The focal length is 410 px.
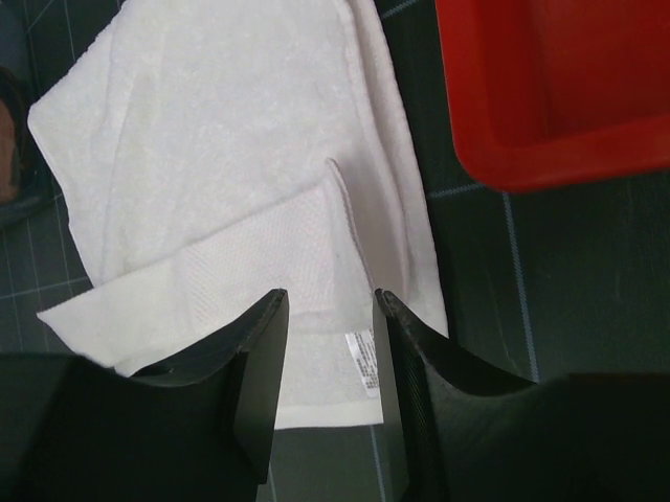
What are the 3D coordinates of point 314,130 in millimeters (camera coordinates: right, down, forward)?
(-14, -76, 257)

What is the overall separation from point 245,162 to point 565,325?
224 mm

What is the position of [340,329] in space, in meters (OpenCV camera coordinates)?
(0.003, 0.049, 0.252)

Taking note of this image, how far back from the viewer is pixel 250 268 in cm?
29.2

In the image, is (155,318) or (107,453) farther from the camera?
(155,318)

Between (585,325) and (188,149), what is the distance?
11.67 inches

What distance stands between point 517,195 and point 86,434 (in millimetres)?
204

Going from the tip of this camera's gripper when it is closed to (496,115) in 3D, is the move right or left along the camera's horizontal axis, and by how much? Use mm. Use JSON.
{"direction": "right", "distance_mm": 56}

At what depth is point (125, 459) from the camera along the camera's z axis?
4.4 centimetres

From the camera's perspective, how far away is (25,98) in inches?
20.09

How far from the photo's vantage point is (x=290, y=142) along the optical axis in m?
0.27

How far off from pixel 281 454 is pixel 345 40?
0.30m

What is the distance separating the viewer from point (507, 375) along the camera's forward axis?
0.258 feet

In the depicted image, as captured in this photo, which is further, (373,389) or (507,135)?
(373,389)

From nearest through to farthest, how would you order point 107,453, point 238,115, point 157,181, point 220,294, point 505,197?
point 107,453, point 505,197, point 238,115, point 220,294, point 157,181

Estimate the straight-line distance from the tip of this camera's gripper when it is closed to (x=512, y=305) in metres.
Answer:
0.11

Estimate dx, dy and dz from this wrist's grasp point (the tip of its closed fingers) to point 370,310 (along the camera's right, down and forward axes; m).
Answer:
(0.022, 0.016, 0.085)

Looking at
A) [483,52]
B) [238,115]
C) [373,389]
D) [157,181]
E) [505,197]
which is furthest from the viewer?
[157,181]

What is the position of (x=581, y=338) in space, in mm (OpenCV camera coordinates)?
(115, 41, 190)

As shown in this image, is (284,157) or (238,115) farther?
(238,115)

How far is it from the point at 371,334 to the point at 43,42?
0.55 m

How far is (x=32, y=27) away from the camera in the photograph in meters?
0.51

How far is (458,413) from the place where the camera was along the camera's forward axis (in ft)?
0.17

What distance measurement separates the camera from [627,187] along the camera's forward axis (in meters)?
0.17

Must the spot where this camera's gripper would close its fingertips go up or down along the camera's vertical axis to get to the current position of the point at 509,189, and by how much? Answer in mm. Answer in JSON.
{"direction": "up", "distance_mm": 37}

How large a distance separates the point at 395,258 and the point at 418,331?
0.13 meters

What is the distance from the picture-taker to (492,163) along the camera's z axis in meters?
0.13
